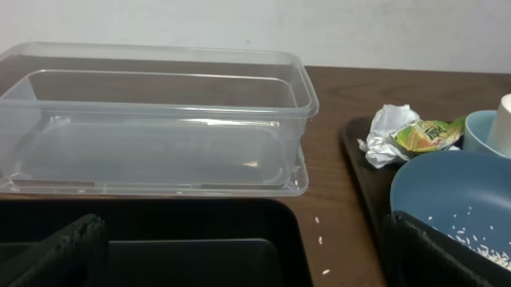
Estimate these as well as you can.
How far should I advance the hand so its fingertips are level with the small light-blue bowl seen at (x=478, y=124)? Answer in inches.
10.6 inches
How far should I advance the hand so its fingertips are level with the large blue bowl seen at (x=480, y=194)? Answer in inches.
7.4 inches
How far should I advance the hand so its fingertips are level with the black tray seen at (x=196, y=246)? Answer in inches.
5.0 inches
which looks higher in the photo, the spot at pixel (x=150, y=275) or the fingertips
The fingertips
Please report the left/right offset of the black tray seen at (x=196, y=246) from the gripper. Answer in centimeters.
Left 3.9 centimeters
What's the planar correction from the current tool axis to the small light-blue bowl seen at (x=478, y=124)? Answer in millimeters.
Right 279 millimeters, down 107 millimeters
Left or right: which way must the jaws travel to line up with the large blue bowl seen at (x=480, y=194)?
Right
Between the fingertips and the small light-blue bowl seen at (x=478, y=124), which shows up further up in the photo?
The small light-blue bowl seen at (x=478, y=124)
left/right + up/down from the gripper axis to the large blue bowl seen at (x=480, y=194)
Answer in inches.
Right 9.4 inches, down 5.7 inches
